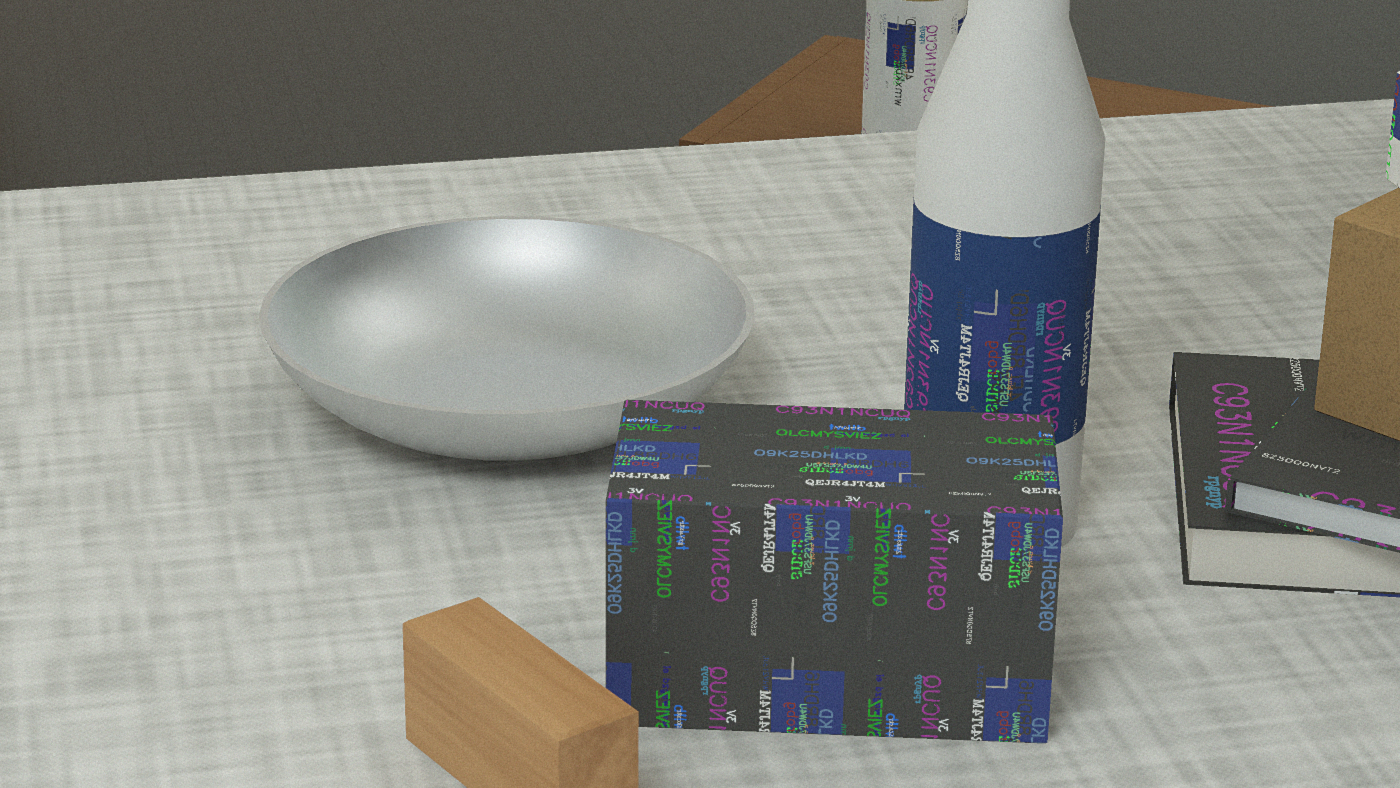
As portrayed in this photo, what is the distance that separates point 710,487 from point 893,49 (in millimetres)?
1173

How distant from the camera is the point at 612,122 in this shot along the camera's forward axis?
3.573 meters

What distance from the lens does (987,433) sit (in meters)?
0.948

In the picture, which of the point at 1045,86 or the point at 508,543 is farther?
the point at 508,543

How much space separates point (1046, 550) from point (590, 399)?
27.3 centimetres

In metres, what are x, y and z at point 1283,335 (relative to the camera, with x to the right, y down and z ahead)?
(0.223, -0.022, 1.205)

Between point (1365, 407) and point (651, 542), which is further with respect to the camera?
point (1365, 407)

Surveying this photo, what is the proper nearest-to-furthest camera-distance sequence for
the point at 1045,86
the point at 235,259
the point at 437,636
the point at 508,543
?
1. the point at 437,636
2. the point at 1045,86
3. the point at 508,543
4. the point at 235,259

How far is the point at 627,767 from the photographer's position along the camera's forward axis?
87.3cm

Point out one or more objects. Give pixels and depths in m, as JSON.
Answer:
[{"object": "block", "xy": [510, 706], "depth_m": 0.870}]

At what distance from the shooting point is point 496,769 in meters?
0.886

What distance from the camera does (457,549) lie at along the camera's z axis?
3.405 ft

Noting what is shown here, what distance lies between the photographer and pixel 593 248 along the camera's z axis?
1.191 meters

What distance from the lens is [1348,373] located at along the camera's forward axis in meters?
1.048

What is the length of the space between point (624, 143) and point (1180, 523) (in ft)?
8.157

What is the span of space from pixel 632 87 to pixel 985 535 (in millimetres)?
2811

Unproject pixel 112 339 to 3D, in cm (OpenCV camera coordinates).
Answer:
(-22.1, -2.1, 118.7)

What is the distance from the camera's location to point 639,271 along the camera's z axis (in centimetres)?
118.2
